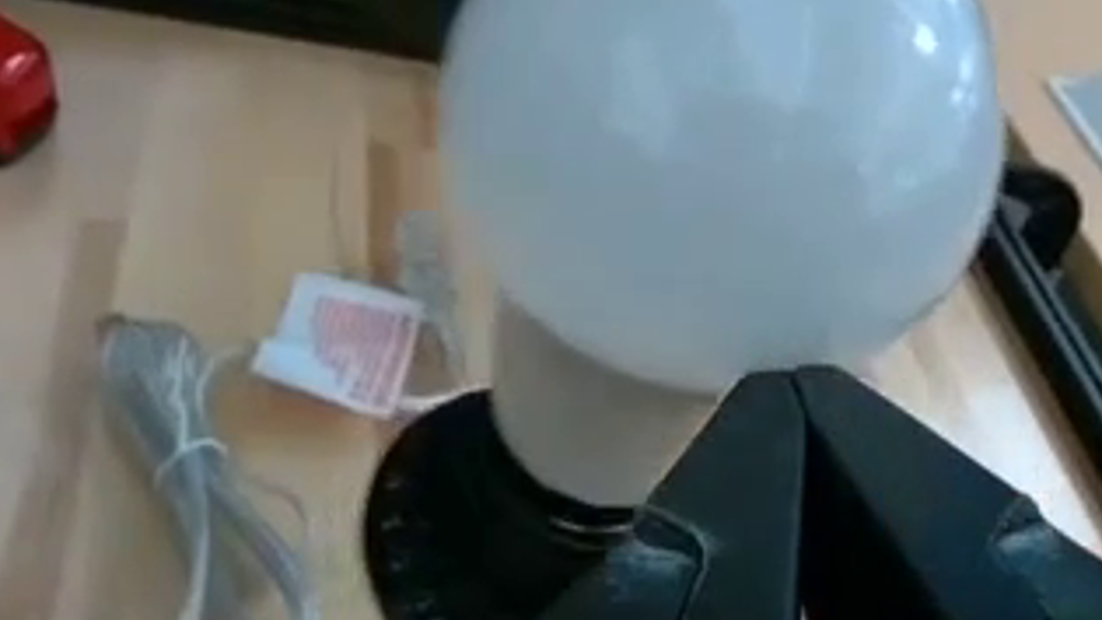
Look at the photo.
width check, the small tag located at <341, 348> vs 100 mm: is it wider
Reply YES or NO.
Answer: NO.
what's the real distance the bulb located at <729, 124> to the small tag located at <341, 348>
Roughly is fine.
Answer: 354 mm.
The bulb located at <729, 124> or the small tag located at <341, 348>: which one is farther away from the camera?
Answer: The small tag.
